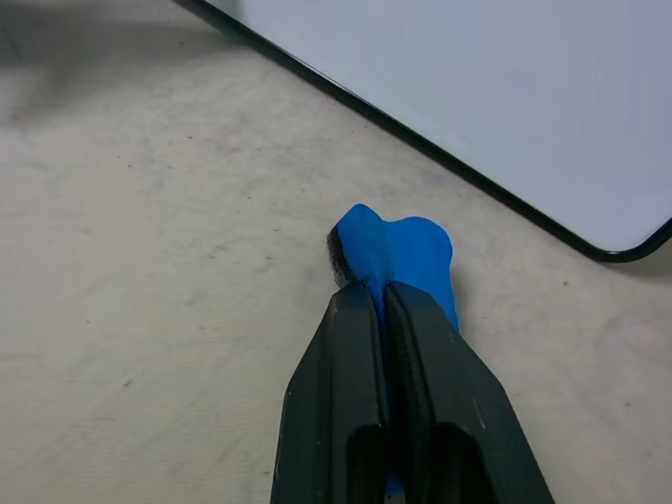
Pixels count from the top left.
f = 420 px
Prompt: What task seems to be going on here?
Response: Gripping a blue eraser

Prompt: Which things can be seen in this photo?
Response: Black gripper, blue eraser, white board with dark rim, pale surface

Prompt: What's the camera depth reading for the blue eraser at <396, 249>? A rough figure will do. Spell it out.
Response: Four inches.

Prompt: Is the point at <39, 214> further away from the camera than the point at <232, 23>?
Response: No.

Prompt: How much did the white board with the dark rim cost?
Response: The photo can't show what the board cost.

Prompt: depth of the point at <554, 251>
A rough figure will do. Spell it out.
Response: Six inches.

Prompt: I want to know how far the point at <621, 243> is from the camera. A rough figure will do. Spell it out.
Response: Five inches.

